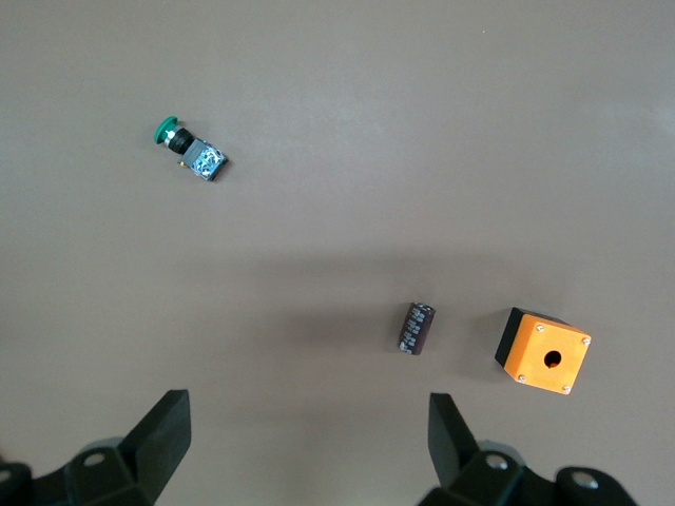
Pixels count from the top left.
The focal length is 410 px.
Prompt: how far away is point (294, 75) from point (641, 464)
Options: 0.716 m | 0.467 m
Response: 0.716 m

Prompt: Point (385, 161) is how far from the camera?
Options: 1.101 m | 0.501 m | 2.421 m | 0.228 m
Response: 0.501 m

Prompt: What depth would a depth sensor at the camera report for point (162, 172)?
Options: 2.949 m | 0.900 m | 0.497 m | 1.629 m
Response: 0.497 m

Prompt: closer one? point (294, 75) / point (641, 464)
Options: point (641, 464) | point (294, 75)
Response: point (294, 75)

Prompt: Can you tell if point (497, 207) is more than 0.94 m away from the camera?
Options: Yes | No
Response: No

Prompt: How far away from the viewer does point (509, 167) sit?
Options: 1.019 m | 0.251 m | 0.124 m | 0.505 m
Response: 0.505 m

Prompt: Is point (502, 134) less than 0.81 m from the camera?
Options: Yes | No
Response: Yes

